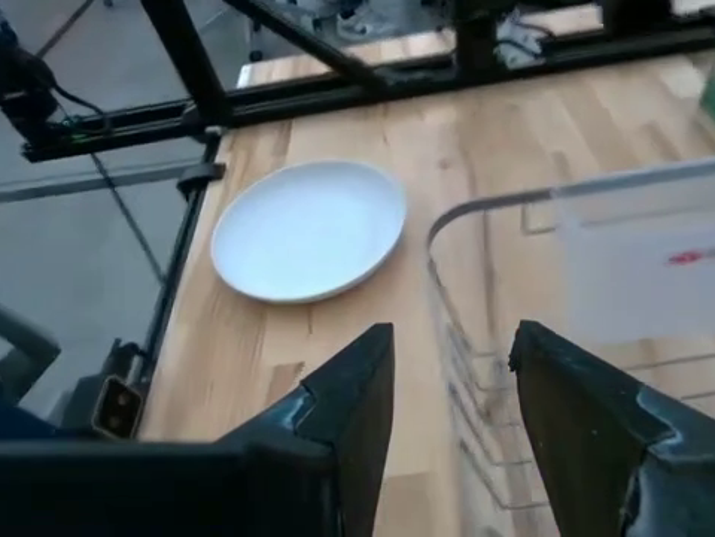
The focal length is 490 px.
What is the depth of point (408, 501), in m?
0.32
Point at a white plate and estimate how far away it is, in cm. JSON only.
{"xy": [309, 230], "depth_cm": 50.2}
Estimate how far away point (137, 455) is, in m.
0.03
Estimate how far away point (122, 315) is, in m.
1.40
